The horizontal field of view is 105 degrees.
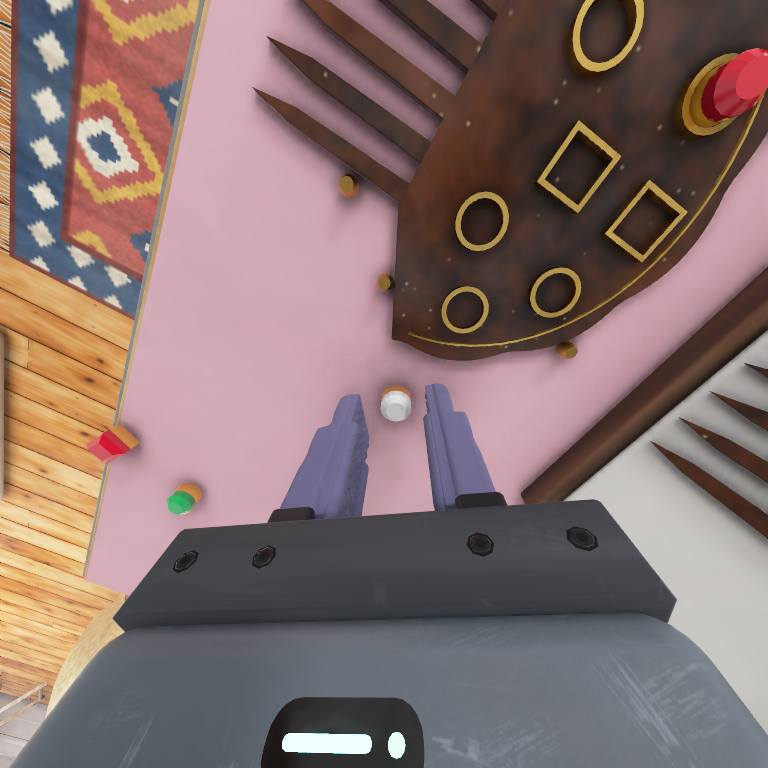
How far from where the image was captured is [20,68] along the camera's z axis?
76.2 cm

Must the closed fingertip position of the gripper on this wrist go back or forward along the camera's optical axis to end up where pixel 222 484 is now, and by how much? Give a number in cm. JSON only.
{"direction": "forward", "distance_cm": 5.3}

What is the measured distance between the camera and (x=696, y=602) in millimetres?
122

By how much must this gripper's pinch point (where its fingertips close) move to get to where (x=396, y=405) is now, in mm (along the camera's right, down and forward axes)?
(0, -4, 1)

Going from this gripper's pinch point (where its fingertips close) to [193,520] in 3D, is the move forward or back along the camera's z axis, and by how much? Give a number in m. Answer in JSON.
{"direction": "forward", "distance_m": 0.071}

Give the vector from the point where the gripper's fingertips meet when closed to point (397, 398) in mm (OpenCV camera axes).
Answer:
(1, -7, 1)

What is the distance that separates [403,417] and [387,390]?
0.058 ft

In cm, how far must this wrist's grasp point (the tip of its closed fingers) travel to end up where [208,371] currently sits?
11.2

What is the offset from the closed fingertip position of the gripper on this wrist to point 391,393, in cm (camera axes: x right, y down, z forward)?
(-0.2, -1.0, 0.4)

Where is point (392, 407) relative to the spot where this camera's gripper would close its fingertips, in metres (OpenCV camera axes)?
(-0.002, -0.003, 0.002)

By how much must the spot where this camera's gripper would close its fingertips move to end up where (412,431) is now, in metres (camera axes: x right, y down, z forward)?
(0.011, 0.014, 0.026)

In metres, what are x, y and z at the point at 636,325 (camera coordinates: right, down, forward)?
(0.126, -0.029, 0.145)

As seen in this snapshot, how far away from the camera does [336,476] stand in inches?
3.72

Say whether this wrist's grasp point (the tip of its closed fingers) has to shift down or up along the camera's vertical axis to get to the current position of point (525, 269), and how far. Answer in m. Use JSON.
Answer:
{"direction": "up", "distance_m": 0.068}

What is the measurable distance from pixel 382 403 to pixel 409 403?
0.014m

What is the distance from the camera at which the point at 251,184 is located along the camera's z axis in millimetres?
129

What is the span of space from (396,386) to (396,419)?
19 mm

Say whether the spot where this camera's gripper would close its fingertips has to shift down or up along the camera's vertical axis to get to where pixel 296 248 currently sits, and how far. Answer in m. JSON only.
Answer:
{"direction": "up", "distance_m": 0.080}

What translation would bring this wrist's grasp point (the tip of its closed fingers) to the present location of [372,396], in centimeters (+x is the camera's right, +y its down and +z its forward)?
(-1.3, -0.8, 1.8)

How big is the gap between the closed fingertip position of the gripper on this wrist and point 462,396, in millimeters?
42
